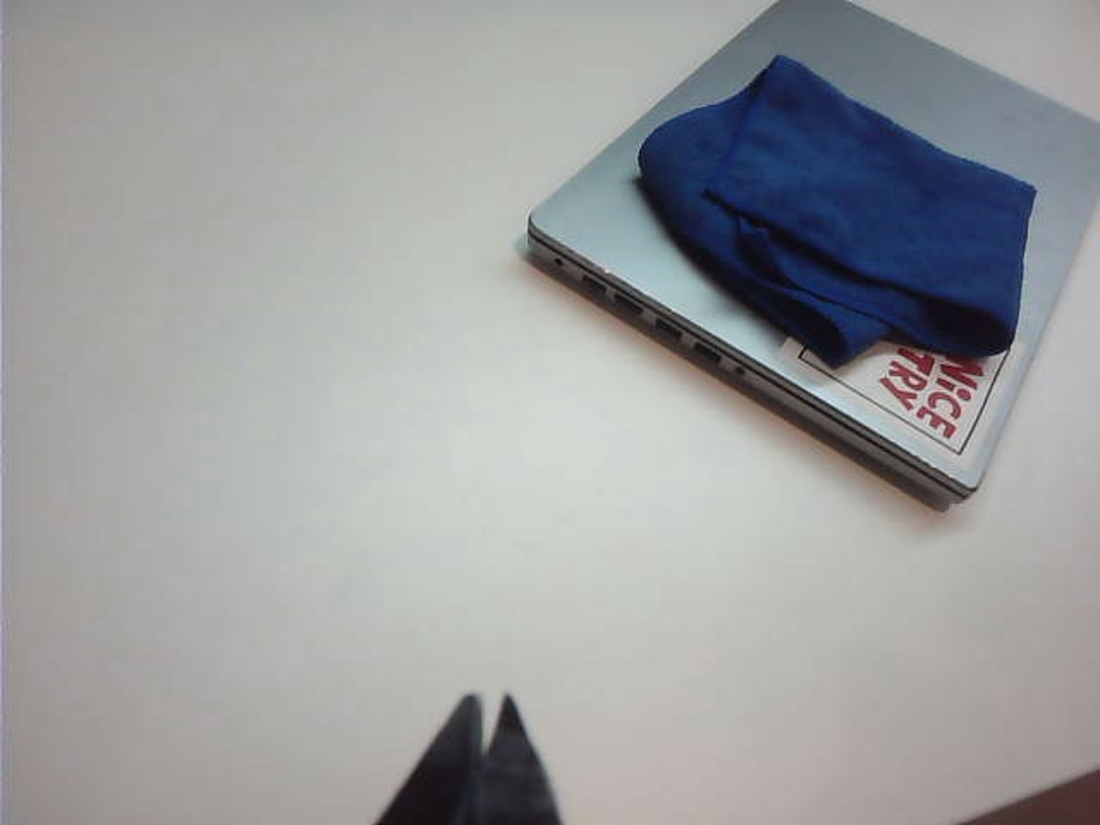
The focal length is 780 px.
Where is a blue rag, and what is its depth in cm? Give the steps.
Position in the image: (853, 231)
Opposite edges: (656, 129), (1016, 320)
Size in the image = √((1016 - 656)² + (320 - 129)²) = 408 px
Real size ≈ 18.8 cm
Depth = focal length · real size / size in the image = 780 · 18.8 / 408 = 35.9 cm
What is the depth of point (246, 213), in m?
0.38
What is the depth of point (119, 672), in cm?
25.2
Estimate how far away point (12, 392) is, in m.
0.30
